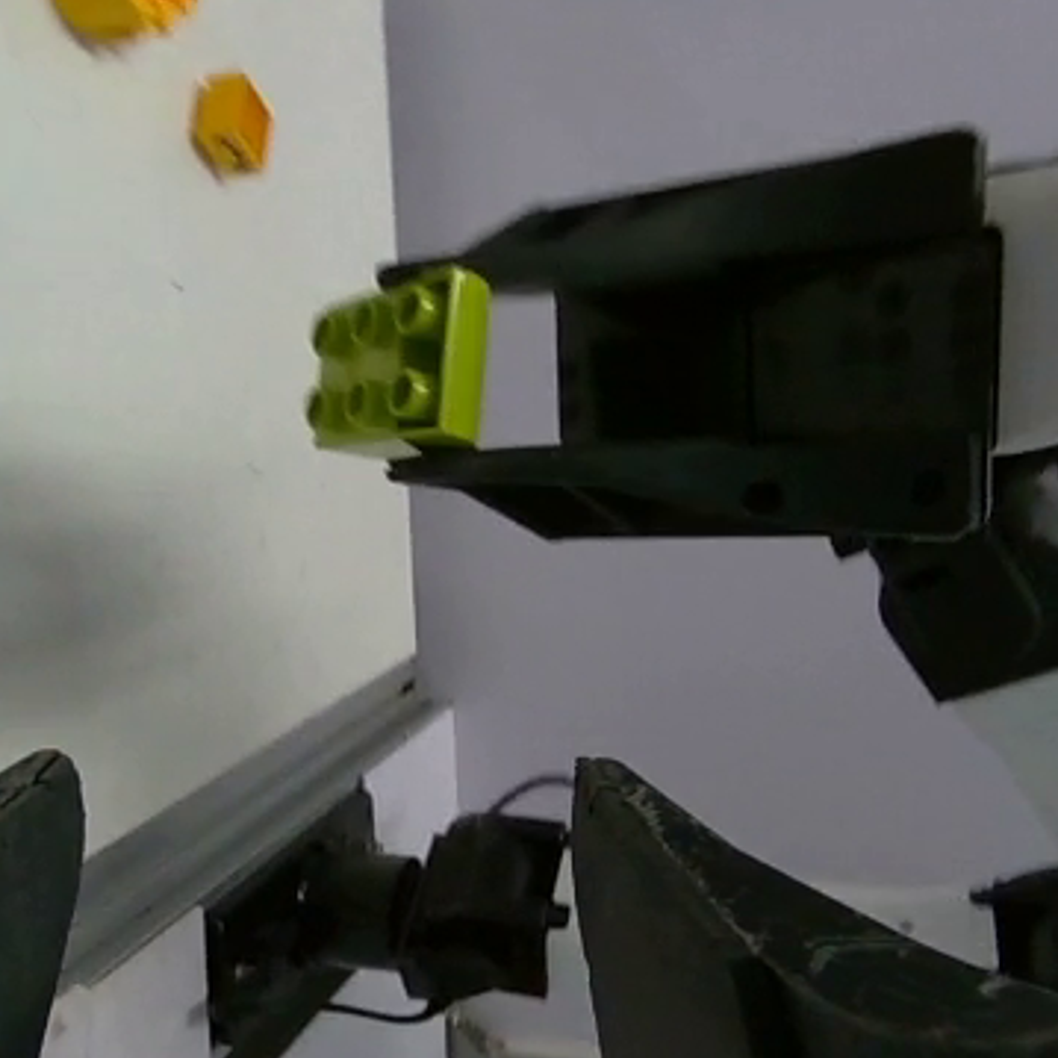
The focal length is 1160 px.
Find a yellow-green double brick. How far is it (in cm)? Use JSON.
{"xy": [402, 352], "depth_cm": 22.7}
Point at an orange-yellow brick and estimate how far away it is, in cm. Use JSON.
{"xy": [231, 122], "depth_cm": 51.4}
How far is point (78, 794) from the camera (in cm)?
15.1
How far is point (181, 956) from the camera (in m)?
0.52
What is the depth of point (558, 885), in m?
0.57
